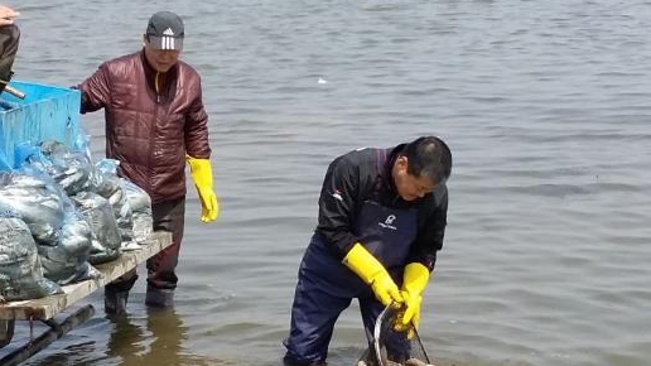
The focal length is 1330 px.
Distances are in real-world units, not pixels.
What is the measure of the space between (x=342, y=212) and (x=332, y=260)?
1.28 ft

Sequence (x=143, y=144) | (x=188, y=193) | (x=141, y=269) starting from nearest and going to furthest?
(x=143, y=144) → (x=141, y=269) → (x=188, y=193)

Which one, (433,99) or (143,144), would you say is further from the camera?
(433,99)

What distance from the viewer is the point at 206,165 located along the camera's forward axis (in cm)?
743

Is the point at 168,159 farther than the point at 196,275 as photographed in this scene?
No

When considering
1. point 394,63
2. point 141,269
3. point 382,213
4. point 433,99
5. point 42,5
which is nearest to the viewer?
point 382,213

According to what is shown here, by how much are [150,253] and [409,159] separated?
1.55 metres

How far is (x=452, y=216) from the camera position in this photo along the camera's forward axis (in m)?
10.0

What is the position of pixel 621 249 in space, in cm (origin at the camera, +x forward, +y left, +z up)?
(899, -198, -44)

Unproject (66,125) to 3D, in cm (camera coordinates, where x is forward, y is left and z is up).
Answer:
(670, 131, 29)

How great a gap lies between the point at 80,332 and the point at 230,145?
5.44 meters

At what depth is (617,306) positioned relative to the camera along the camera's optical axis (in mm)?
7848

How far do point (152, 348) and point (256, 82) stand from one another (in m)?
9.39

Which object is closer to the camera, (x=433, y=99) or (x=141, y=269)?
(x=141, y=269)

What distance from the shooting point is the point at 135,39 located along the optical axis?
20.7 metres

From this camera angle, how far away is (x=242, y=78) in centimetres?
1676

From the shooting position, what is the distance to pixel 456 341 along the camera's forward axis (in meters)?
7.40

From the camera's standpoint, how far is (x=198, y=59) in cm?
1861

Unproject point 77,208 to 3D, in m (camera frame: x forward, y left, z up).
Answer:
(6.00, 1.12, -0.12)

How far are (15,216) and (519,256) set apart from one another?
14.3 ft

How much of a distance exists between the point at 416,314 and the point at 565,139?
22.0 feet

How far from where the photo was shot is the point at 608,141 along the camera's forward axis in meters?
12.4

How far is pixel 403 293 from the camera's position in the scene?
6.05m
